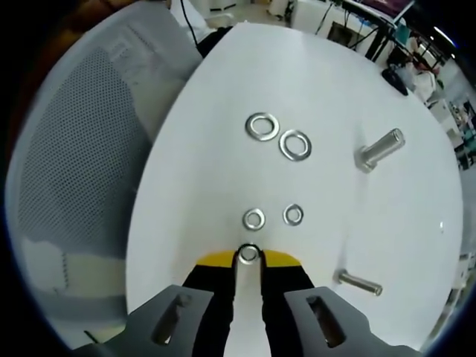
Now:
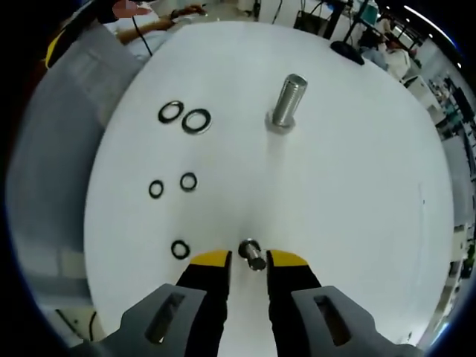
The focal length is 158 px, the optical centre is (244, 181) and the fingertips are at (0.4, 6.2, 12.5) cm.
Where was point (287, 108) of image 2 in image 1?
[381, 154]
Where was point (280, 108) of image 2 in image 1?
[372, 150]
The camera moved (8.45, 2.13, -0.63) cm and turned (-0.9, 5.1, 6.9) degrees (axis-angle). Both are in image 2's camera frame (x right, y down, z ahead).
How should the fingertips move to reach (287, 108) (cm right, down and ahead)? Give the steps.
In image 1: (381, 154)
Lens distortion: too large to triangulate
Estimated depth ≈ 13.1 cm
Right of the camera ≈ 4.0 cm
Down from the camera ≈ -6.7 cm
Offset = (right, down, depth) - fingertips = (4.0, -6.7, 13.1) - (0.4, 6.2, 12.5) = (3.6, -12.9, 0.6) cm
Is that point where the fingertips would close? no
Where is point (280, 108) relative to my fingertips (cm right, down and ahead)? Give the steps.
In image 1: (372, 150)
Lens distortion: too large to triangulate
Estimated depth ≈ 13.6 cm
Right of the camera ≈ 3.4 cm
Down from the camera ≈ -7.0 cm
Offset = (right, down, depth) - fingertips = (3.4, -7.0, 13.6) - (0.4, 6.2, 12.5) = (3.0, -13.2, 1.1) cm
Is that point where the fingertips would close? no
